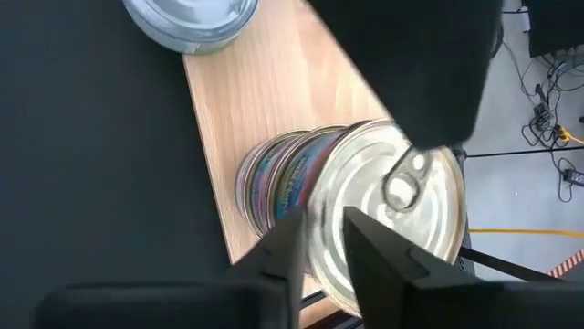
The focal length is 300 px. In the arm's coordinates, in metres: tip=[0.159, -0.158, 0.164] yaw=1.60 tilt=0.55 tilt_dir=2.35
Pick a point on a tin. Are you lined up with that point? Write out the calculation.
Tin: at (351, 184)
Spot straight below the gripper: (318, 214)
Error right in the image ≈ 0.016 m
Error up in the image ≈ 0.011 m
Image right, in the arm's axes = (cos(yaw), sin(yaw)) = (cos(1.60), sin(1.60)) = (-0.029, 1.000)
Image up, in the arm's axes = (-sin(yaw), cos(yaw)) = (-1.000, -0.029)
Move = error right · image right + error up · image up = 0.016 · (-0.029, 1.000) + 0.011 · (-1.000, -0.029) = (-0.011, 0.016) m
Target = tip + move = (0.159, -0.158) + (-0.011, 0.016) = (0.148, -0.142) m
Length of the move = √((-0.011)² + 0.016²) = 0.019 m
Lined up (within 0.02 m)? 0.019 < 0.02, so yes
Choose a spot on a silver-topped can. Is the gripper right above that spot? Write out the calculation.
Silver-topped can: at (193, 26)
Spot straight below the gripper: (318, 214)
Error right in the image ≈ -0.038 m
Error up in the image ≈ 0.100 m
Image right, in the arm's axes = (cos(yaw), sin(yaw)) = (cos(1.60), sin(1.60)) = (-0.029, 1.000)
Image up, in the arm's axes = (-sin(yaw), cos(yaw)) = (-1.000, -0.029)
Move = error right · image right + error up · image up = -0.038 · (-0.029, 1.000) + 0.100 · (-1.000, -0.029) = (-0.099, -0.041) m
Target = tip + move = (0.159, -0.158) + (-0.099, -0.041) = (0.060, -0.199) m
Length of the move = √((-0.099)² + (-0.041)²) = 0.107 m
Lined up (within 0.02 m)? 0.107 ≥ 0.02, so no
